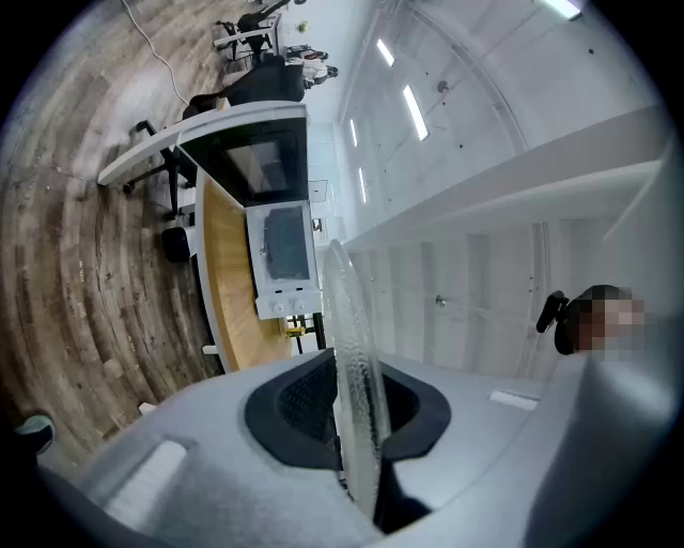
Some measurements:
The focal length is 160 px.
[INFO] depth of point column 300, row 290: 0.562 m.
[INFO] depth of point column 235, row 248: 0.433 m.
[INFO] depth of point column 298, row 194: 0.478 m.
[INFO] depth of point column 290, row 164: 0.317 m.
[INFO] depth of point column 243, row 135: 0.197 m.
